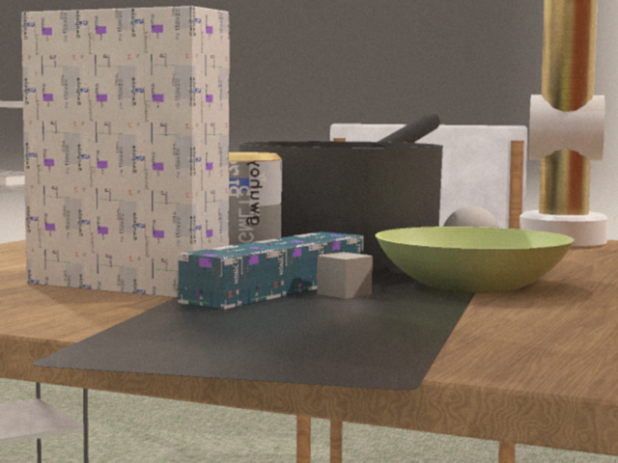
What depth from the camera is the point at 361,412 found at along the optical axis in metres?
0.67

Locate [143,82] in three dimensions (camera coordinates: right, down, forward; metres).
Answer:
(-0.130, -0.117, 0.915)

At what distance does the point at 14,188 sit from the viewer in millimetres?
2403

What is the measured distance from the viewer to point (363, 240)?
1.02 m

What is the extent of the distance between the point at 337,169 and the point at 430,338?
1.018 feet

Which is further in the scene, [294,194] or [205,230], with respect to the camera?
[294,194]

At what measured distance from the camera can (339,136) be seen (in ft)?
8.27

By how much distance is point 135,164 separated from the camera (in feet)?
3.04

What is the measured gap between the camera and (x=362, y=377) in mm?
655

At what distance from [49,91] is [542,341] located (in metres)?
0.46

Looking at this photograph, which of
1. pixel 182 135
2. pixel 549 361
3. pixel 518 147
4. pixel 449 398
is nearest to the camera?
pixel 449 398

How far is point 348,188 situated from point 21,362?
0.38 metres

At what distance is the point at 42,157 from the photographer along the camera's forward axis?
96.6 cm

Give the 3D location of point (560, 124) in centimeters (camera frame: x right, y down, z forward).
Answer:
(27.3, -11.6, 126.0)

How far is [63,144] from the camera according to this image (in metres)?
0.95

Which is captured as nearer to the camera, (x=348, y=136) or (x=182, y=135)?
(x=182, y=135)

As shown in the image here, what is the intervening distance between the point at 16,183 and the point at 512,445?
3.771 feet

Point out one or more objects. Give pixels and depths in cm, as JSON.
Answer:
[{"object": "bowl", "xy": [474, 261], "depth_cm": 91.8}]
